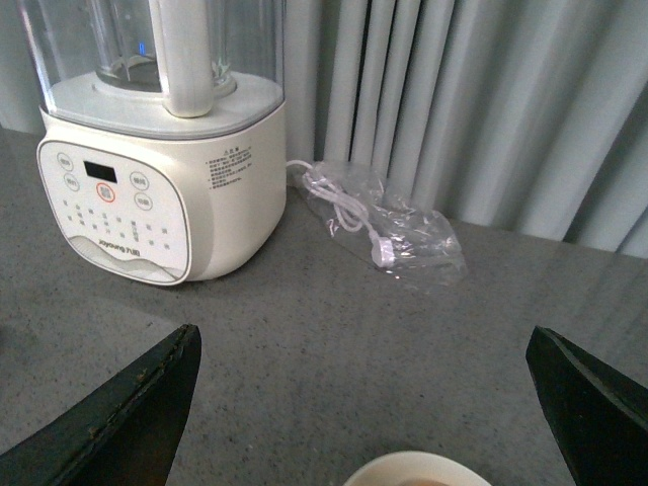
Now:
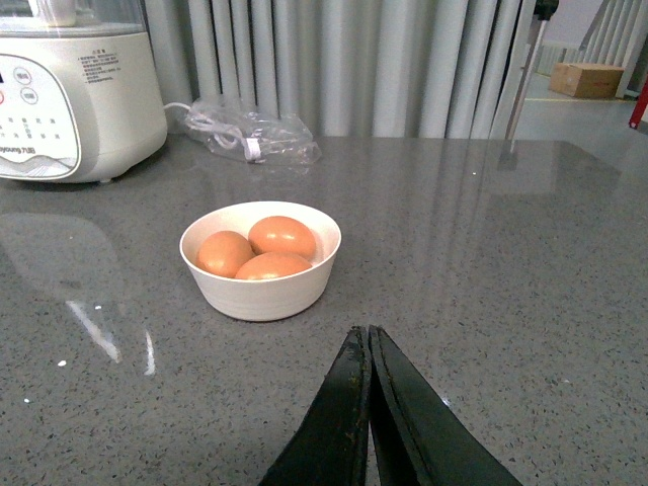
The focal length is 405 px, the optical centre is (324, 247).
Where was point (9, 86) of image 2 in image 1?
[123, 188]
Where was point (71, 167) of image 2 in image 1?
[177, 278]
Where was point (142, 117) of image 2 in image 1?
[263, 211]
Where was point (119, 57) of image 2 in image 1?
[253, 150]
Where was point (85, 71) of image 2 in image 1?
[211, 176]
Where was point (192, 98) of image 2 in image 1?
[315, 152]
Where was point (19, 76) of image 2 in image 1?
[136, 181]
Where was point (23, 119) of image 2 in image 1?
[132, 222]
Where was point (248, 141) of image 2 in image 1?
[380, 240]
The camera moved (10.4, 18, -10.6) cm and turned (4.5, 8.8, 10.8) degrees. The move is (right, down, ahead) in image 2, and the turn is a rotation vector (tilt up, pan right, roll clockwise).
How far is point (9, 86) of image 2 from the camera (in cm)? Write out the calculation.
Same point in image 1: (123, 188)
Lens distortion: small
Without the rotation = (123, 188) rotated by (-4.5, -8.8, -10.8) degrees = (35, 264)
Shift in y = 264 − 86 = 178 px
Pixels from centre = 264 − 247 = 17 px
Depth = (focal length × move down − pixels from centre × move ahead) ÷ shift = (405 × 18 − 17 × (-10.6)) ÷ 178 = (7290 − (-180.2)) ÷ 178 = 7470.2 ÷ 178 = 42.0 cm
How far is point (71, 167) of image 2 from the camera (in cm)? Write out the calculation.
Same point in image 1: (177, 278)
Lens distortion: small
Without the rotation = (177, 278) rotated by (-4.5, -8.8, -10.8) degrees = (112, 349)
Shift in y = 349 − 167 = 182 px
Pixels from centre = 349 − 247 = 102 px
Depth = (focal length × move down − pixels from centre × move ahead) ÷ shift = (405 × 18 − 102 × (-10.6)) ÷ 182 = (7290 − (-1081.2)) ÷ 182 = 8371.2 ÷ 182 = 46.0 cm
